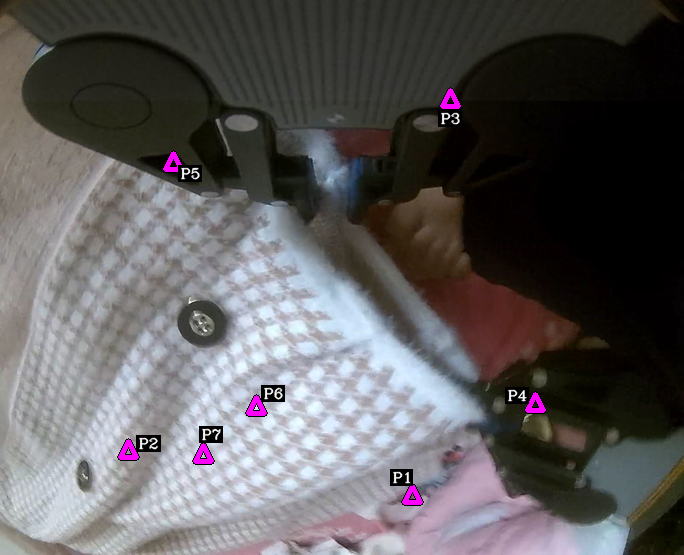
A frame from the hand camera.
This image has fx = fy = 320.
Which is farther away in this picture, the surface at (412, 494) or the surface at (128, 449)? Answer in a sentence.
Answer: The surface at (412, 494) is the farther one.
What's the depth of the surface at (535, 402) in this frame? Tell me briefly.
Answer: Depth: 14.9 centimetres.
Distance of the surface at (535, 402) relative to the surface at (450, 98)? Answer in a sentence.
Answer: The distance is about 17.4 centimetres.
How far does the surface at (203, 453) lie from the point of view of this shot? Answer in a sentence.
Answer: I'd say 17.0 centimetres.
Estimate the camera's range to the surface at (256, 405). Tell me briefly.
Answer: Estimated at 16.6 centimetres.
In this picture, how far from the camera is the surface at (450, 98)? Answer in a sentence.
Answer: It's roughly 4.8 centimetres from the lens.
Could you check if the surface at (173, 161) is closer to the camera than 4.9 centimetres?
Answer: no
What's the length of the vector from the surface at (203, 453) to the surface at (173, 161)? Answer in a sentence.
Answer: It comes to 17.6 centimetres.
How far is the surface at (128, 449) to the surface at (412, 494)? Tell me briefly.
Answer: Approximately 35.6 centimetres.
